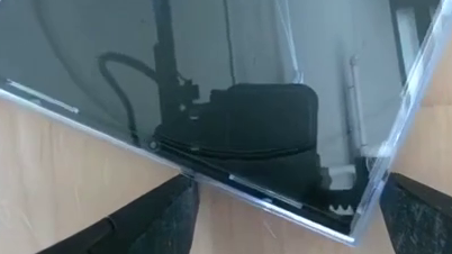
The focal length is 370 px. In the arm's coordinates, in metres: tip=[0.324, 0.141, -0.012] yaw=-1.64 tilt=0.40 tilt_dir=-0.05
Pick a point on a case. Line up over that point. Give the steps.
Case: pixel (360, 227)
Where the gripper would land: (289, 197)
Error right in the picture ≈ 0.021 m
Error up in the picture ≈ -0.009 m
Picture right, in the arm's axes = (cos(yaw), sin(yaw)) = (cos(-1.64), sin(-1.64)) = (-0.069, -0.998)
Picture up, in the arm's axes = (-sin(yaw), cos(yaw)) = (0.998, -0.069)
Move = error right × picture right + error up × picture up = 0.021 × (-0.069, -0.998) + (-0.009) × (0.998, -0.069) = (-0.010, -0.020) m
Goal = tip + move = (0.324, 0.141) + (-0.010, -0.020) = (0.314, 0.121) m
Distance to move = √((-0.010)² + (-0.020)²) = 0.022 m
Lined up before moving (within 0.02 m)? 0.022 ≥ 0.02, so no
